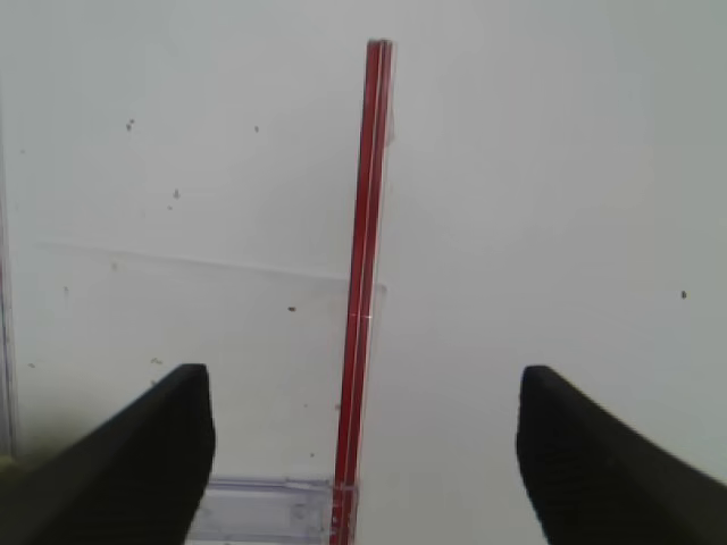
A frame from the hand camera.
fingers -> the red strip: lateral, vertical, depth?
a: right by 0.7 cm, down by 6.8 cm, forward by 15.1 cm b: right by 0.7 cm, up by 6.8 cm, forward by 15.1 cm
b
